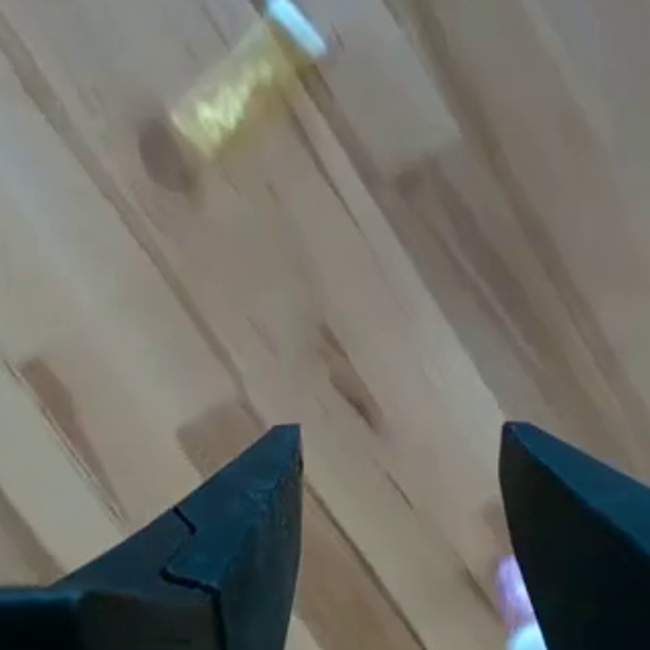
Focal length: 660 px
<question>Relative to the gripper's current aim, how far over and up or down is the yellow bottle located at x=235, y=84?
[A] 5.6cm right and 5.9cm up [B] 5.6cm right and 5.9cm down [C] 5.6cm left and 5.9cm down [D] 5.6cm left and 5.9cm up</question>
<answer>D</answer>
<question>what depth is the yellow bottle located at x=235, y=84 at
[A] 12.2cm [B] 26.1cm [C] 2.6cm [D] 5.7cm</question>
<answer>B</answer>
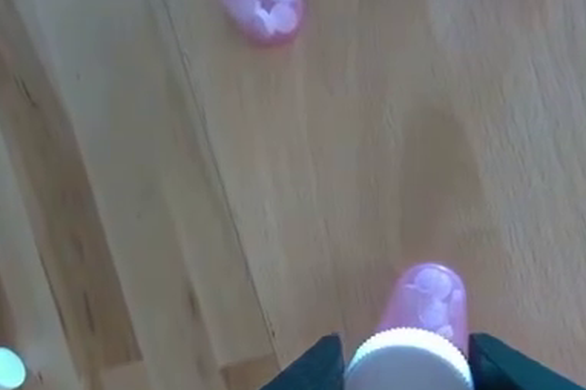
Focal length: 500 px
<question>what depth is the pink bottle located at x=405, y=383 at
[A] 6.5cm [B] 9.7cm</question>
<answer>B</answer>
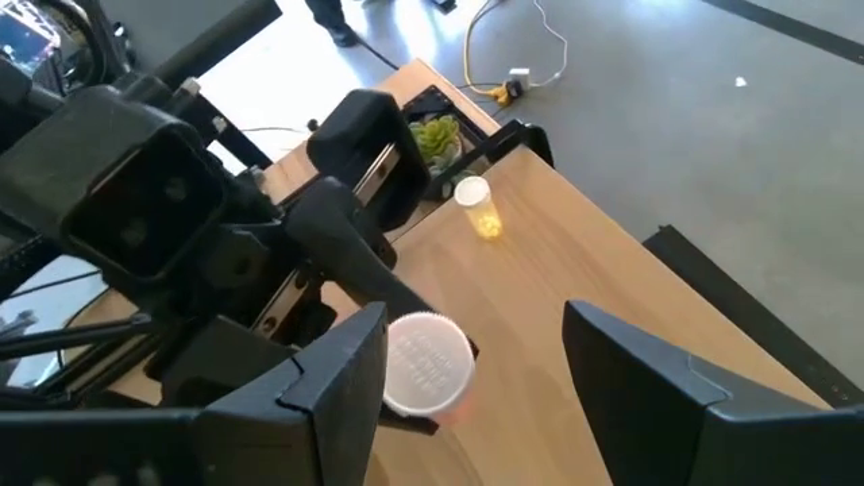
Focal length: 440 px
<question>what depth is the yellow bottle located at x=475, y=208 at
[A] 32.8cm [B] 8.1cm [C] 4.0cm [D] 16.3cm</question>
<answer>A</answer>
